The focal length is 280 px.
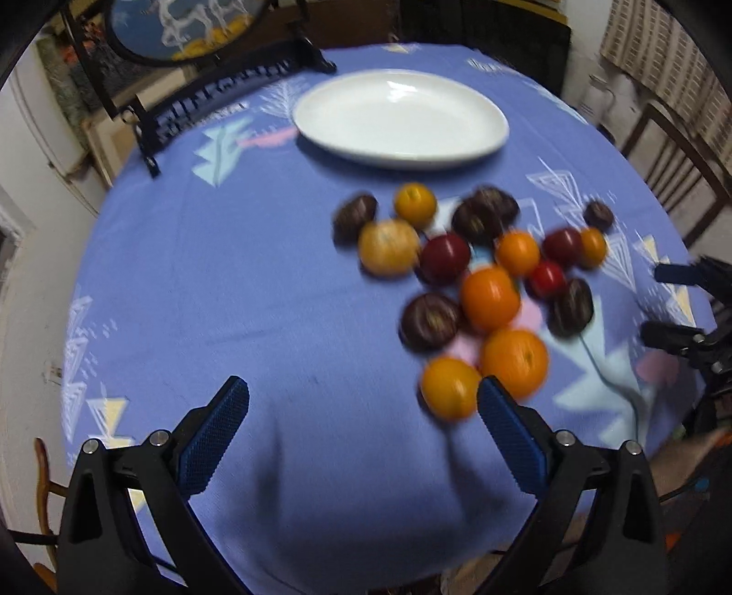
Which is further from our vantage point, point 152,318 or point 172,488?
point 152,318

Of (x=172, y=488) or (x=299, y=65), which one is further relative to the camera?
(x=299, y=65)

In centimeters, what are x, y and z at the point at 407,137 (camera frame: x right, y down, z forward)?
(5.3, -18.8, 28.2)

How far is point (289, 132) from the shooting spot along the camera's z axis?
0.310 metres

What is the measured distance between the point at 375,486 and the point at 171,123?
56.3 centimetres

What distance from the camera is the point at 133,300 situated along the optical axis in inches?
8.14

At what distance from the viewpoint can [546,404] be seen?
156 millimetres

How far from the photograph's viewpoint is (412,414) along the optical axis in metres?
0.162

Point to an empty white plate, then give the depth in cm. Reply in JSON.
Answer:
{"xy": [403, 115], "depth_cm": 30.8}

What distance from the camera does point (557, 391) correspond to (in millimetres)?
159

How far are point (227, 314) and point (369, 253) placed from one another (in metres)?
0.116

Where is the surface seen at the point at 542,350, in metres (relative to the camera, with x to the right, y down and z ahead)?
(0.107, 0.030, 0.141)

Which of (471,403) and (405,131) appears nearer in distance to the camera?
(471,403)

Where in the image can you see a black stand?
(206, 55)

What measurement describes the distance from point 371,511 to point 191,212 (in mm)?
317

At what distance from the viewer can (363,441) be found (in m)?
0.156

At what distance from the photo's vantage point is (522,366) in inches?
5.41

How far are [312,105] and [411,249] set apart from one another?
26.3 centimetres

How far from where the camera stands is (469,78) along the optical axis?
1.280ft
